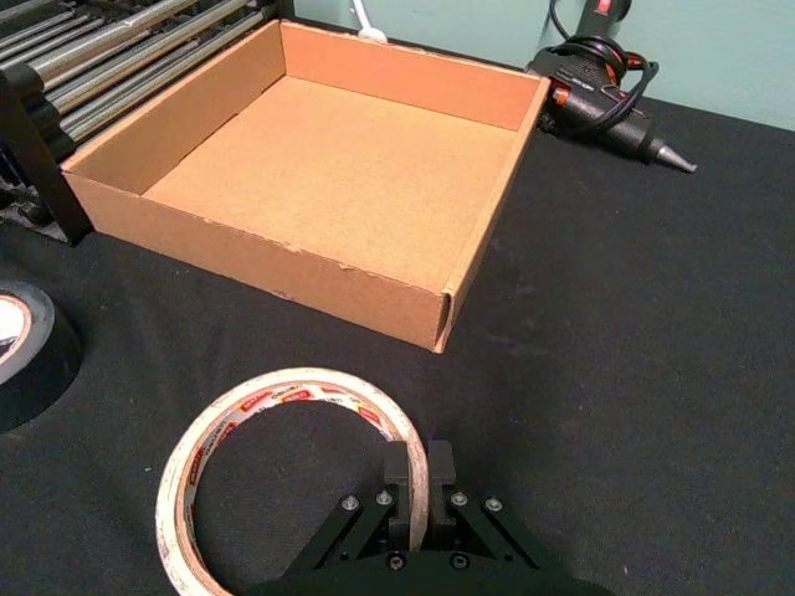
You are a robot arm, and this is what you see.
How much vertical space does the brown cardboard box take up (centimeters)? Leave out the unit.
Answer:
3.9
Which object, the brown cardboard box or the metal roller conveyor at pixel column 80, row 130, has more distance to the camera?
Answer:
brown cardboard box
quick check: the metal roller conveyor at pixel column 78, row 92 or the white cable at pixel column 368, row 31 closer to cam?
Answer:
metal roller conveyor
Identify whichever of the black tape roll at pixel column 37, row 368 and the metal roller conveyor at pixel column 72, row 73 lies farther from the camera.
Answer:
metal roller conveyor
